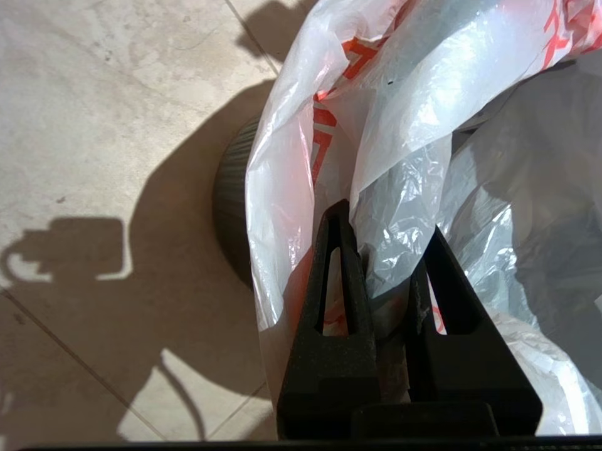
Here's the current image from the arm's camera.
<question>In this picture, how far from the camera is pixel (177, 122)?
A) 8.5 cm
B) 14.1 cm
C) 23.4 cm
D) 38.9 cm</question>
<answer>D</answer>
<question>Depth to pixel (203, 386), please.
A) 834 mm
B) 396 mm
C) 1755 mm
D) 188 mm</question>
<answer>B</answer>
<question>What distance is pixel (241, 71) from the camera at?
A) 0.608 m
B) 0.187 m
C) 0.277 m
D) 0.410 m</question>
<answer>D</answer>
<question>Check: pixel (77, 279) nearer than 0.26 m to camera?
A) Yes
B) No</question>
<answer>B</answer>
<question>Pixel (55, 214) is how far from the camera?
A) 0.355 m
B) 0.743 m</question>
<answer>A</answer>
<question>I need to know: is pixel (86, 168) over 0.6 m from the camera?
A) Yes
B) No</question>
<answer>B</answer>
